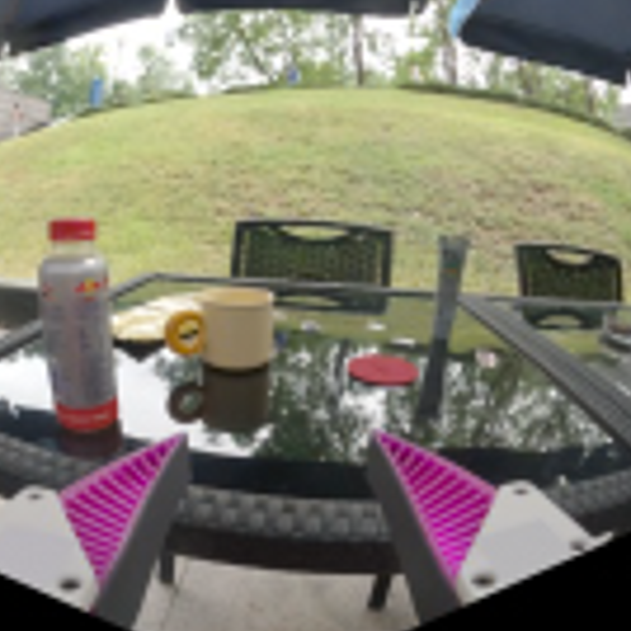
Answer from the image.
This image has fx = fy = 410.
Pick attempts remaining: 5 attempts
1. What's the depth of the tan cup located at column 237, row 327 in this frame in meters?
0.45 meters.
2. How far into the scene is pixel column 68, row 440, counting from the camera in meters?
0.28 meters.
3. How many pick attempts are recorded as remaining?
5 attempts
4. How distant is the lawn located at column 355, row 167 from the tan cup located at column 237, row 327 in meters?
3.82 meters.
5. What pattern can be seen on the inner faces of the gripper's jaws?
The inner faces bear a pattern of magenta ribs or stripes.
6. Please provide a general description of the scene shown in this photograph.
The photograph shows an outdoor setting in which a dark, reflective table holds several items, including a bottle, a mug and a flat red disc. Two dark chairs stand on the far side of the table, with a grassy slope and trees beyond them. The two jaws of a gripper are visible in the foreground.
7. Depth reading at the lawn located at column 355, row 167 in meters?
3.93 meters.
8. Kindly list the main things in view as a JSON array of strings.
["bottle with a red cap", "beige mug with a yellow handle", "red disc", "dark reflective table", "dark chairs", "grassy slope", "trees", "gripper jaws"]
